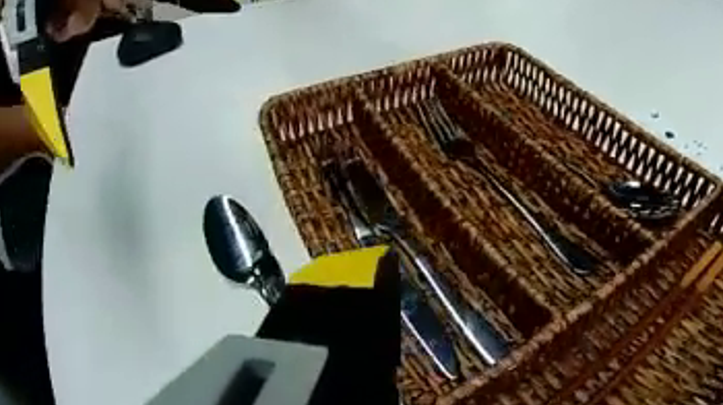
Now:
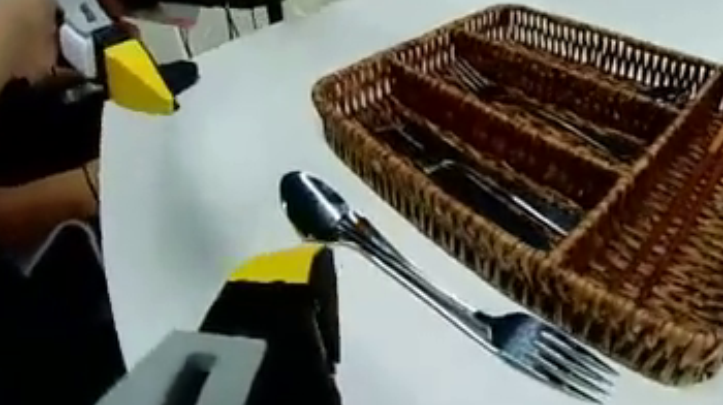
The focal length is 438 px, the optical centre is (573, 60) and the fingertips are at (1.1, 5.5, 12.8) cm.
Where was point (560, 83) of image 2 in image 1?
[532, 162]
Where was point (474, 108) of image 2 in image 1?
[419, 179]
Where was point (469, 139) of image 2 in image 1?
[415, 204]
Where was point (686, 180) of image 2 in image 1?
[642, 315]
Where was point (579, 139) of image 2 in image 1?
[535, 236]
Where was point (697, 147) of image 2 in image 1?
[668, 274]
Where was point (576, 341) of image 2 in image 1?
out of view
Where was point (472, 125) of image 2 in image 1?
[417, 192]
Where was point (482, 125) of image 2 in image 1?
[426, 197]
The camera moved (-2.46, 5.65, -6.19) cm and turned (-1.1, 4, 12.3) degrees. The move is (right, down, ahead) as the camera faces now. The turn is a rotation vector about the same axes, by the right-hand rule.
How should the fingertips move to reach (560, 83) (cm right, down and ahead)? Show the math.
Match in image 1: (532, 162)
Lens distortion: small
Corrected for the turn = (532, 162) rotated by (1.1, -4, -12.3) degrees = (523, 164)
Parallax in y = 164 - 83 = 81 px
Pixels from centre = 164 - 60 = 104 px
Depth = (focal length * move down - pixels from centre * move ahead) / parallax = (438 * 5.65 - 104 * (-6.19)) / 81 = (2474.7 - (-643.76)) / 81 = 3118.46 / 81 = 38.5 cm
Right of the camera = (x - centre x) * depth / focal length = (560 - 573) * 38.5 / 438 = -1.1 cm
Down from the camera = (y - centre y) * depth / focal length = (83 - 60) * 38.5 / 438 = 2.0 cm
From the fingertips = (right, down, depth) - fingertips = (-1.1, 2.0, 38.5) - (1.1, 5.5, 12.8) = (-2.2, -3.5, 25.7) cm
Is that point where the fingertips would close? no
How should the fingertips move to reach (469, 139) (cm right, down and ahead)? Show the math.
Match in image 1: (415, 204)
Lens distortion: too large to triangulate
Depth by eye ≈ 33.6 cm
Right of the camera ≈ -8.2 cm
Down from the camera ≈ 6.2 cm
From the fingertips = (right, down, depth) - fingertips = (-8.2, 6.2, 33.6) - (1.1, 5.5, 12.8) = (-9.3, 0.7, 20.8) cm
Is that point where the fingertips would close? no
